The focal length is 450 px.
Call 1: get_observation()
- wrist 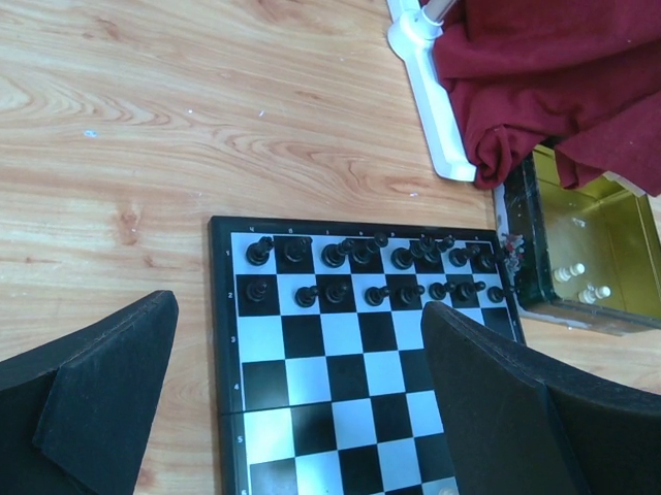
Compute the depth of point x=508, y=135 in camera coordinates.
The camera is 17.4 inches from point x=508, y=135.
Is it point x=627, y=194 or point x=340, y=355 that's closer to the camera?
Going with point x=340, y=355.
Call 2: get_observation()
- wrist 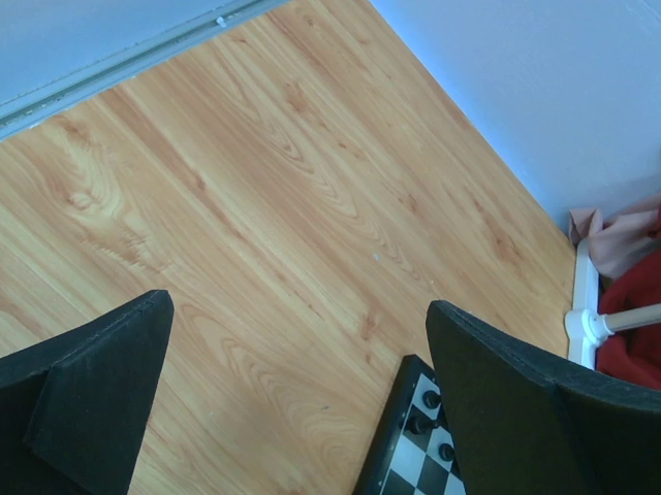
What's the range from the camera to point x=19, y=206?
It's 11.6 inches away.
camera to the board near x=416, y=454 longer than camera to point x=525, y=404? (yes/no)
Yes.
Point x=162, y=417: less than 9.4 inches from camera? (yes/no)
No.
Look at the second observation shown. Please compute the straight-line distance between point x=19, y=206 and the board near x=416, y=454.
Roughly 14.8 inches in a straight line.
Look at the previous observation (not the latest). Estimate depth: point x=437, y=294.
About 15.0 inches from the camera.
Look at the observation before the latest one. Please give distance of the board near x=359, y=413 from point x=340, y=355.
approx 1.7 inches
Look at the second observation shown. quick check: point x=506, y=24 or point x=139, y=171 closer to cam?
Point x=139, y=171 sits closer.
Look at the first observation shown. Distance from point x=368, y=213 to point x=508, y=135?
Estimated: 6.3 inches.
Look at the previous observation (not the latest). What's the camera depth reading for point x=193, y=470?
The depth is 10.9 inches.
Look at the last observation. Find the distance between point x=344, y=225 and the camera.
Somewhere near 18.5 inches.
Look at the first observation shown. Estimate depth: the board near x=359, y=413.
12.7 inches, roughly.
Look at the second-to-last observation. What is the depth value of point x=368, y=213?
The camera is 16.1 inches from point x=368, y=213.
